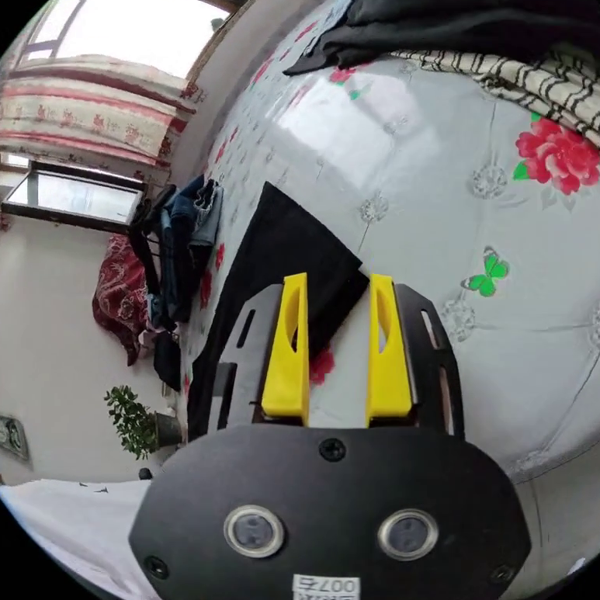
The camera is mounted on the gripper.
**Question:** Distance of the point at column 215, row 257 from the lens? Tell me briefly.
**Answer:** Estimated at 66.6 cm.

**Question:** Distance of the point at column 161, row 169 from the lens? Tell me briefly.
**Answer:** Roughly 137.2 cm.

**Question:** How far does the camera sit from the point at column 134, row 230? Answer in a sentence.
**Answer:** The camera is 55.8 cm from the point at column 134, row 230.

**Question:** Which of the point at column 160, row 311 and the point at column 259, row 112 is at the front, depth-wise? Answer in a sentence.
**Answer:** The point at column 259, row 112 is closer to the camera.

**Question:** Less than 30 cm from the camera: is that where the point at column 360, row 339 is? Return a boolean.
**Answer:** True

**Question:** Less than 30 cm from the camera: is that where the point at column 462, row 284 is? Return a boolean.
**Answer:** True

